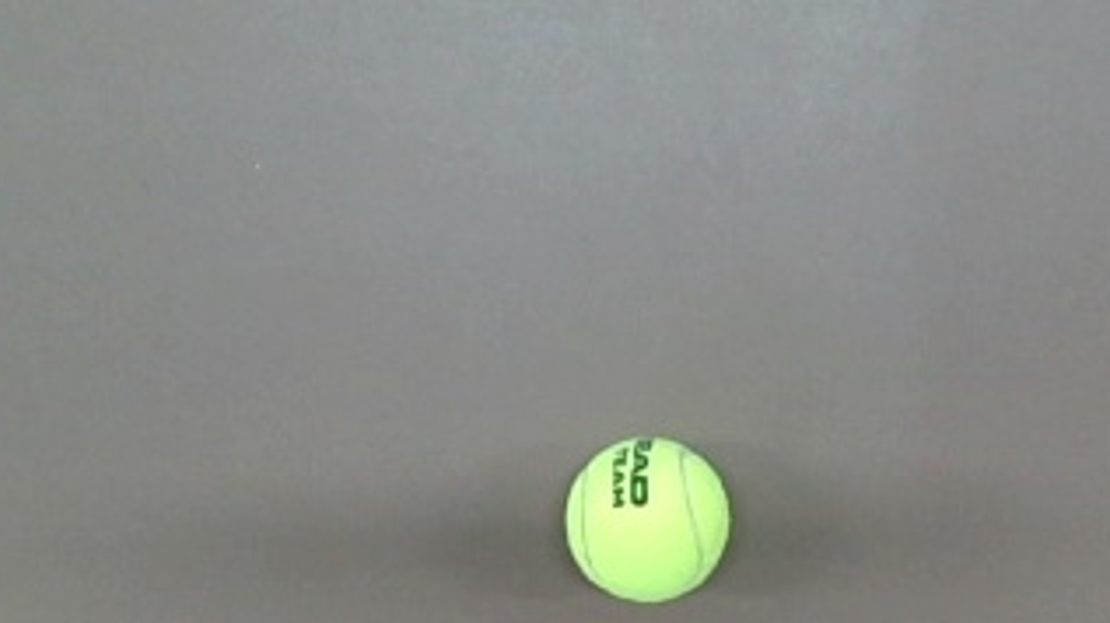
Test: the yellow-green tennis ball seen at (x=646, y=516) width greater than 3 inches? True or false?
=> false
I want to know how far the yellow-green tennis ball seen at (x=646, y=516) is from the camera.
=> Looks like 0.511 metres.
